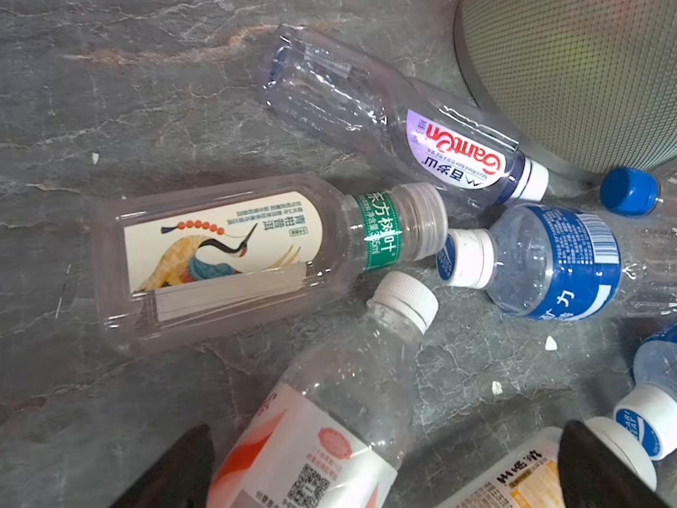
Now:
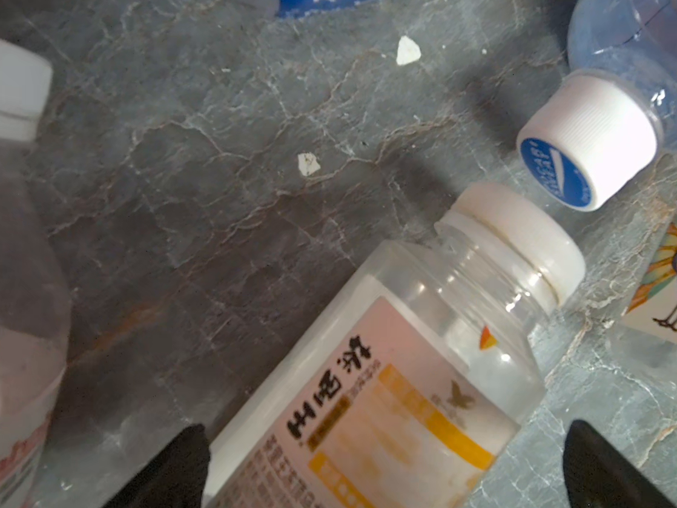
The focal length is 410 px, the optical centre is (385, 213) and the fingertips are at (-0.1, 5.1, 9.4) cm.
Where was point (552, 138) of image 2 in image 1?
[639, 411]
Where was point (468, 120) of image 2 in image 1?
[579, 391]
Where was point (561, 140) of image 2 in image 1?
[644, 414]
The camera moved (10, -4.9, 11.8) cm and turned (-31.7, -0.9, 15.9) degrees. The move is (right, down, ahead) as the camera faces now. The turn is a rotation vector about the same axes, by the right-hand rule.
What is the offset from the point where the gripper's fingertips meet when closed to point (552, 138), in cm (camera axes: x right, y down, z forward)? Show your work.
Same point in image 1: (639, 411)
Lens distortion: small
Without the rotation = (639, 411) rotated by (31.7, 0.9, -15.9) degrees = (645, 101)
Disparity in x = 645 − 552 = 93 px
Pixels from centre = 645 − 385 = 260 px
Depth = (focal length × move right − pixels from centre × move ahead) / disparity = (410 × 10 − 260 × 11.8) / 93 = (4100 − 3068) / 93 = 1032 / 93 = 11.1 cm
Right of the camera = (x − centre x) × depth / focal length = (552 − 385) × 11.1 / 410 = 4.5 cm
Down from the camera = (y − centre y) × depth / focal length = (138 − 213) × 11.1 / 410 = -2.0 cm
Offset = (right, down, depth) − fingertips = (4.5, -2.0, 11.1) − (-0.1, 5.1, 9.4) = (4.6, -7.1, 1.7) cm
If I closed now, would that point be between the fingertips? no
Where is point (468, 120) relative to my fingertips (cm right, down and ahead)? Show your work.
Same point in image 1: (579, 391)
Lens distortion: small
Without the rotation = (579, 391) rotated by (31.7, 0.9, -15.9) degrees = (588, 99)
Disparity in x = 588 − 468 = 120 px
Pixels from centre = 588 − 385 = 203 px
Depth = (focal length × move right − pixels from centre × move ahead) / disparity = (410 × 10 − 203 × 11.8) / 120 = (4100 − 2395.4) / 120 = 1704.6 / 120 = 14.2 cm
Right of the camera ≈ 2.9 cm
Down from the camera ≈ -3.0 cm
Offset = (right, down, depth) − fingertips = (2.9, -3.0, 14.2) − (-0.1, 5.1, 9.4) = (3.0, -8.1, 4.8) cm
If I closed now, would that point be between the fingertips? no
